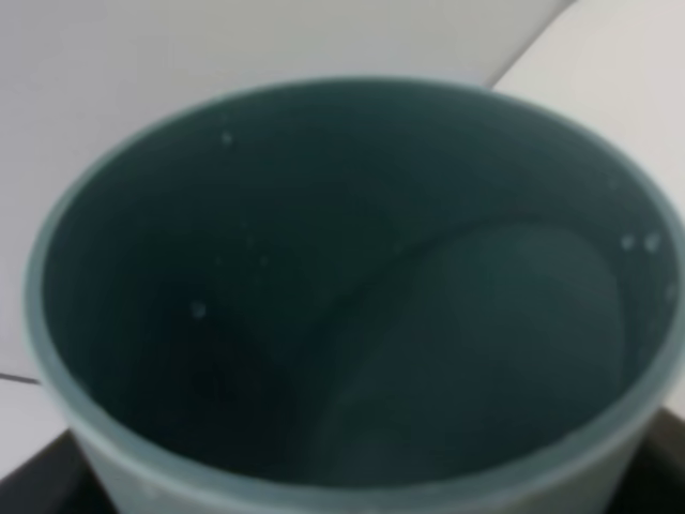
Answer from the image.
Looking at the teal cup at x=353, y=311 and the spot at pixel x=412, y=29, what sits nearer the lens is the teal cup at x=353, y=311.
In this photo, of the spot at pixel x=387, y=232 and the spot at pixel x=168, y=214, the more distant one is the spot at pixel x=387, y=232.
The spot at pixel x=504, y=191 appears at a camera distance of 0.128 metres.
